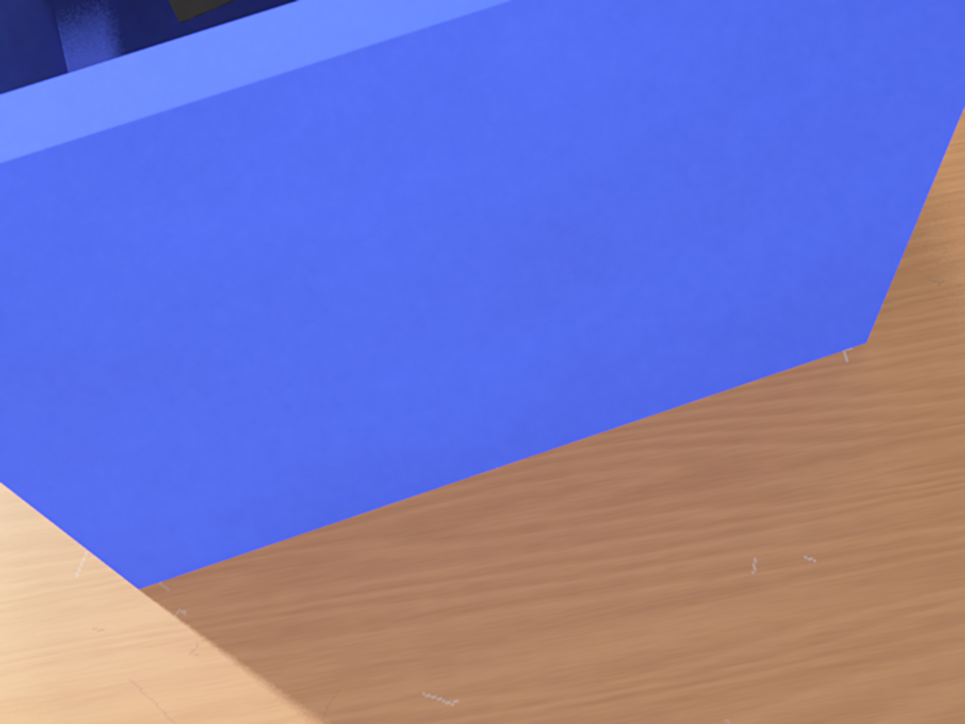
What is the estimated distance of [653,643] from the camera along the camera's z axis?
0.304 metres

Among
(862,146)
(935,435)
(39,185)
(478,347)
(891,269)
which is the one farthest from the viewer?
(935,435)

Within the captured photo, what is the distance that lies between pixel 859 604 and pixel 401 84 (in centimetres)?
18.7

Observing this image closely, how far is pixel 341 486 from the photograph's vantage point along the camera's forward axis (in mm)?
305

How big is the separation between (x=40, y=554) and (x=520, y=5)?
21.8cm

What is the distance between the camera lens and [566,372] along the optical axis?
0.288 meters

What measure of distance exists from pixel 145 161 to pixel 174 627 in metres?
0.169

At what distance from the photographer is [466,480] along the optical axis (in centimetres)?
32.6

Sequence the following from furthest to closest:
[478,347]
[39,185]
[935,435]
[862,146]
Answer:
1. [935,435]
2. [478,347]
3. [862,146]
4. [39,185]

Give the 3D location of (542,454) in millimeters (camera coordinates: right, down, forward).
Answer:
(16, 24, 327)

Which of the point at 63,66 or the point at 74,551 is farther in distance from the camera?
the point at 63,66

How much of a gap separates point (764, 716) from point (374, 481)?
108mm

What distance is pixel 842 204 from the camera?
259mm

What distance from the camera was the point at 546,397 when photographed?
0.297 metres

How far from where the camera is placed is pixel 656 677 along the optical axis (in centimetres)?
30.0

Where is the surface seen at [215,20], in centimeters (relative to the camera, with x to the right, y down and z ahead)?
(-8.4, -10.8, 39.6)

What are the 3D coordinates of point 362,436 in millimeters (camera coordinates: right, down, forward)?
(-27, 17, 283)

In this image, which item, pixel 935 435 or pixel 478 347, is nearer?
pixel 478 347

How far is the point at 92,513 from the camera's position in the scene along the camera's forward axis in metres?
0.274

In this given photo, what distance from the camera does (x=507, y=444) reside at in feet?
1.033

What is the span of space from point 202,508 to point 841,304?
0.159 metres

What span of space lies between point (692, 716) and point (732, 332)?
91 mm
